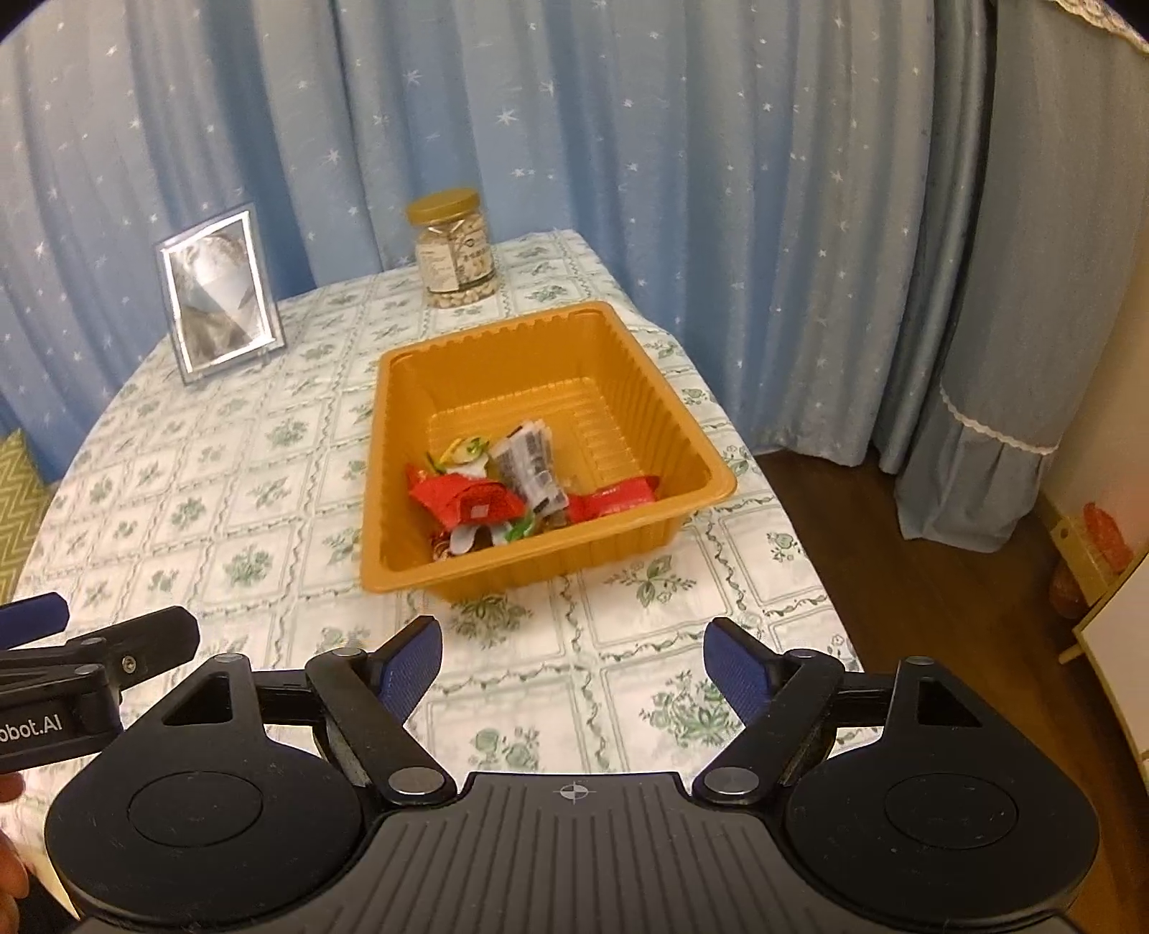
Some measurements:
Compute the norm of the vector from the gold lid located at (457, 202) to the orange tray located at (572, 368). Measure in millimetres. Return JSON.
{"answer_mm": 286}
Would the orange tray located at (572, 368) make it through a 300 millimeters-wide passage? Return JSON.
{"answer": true}
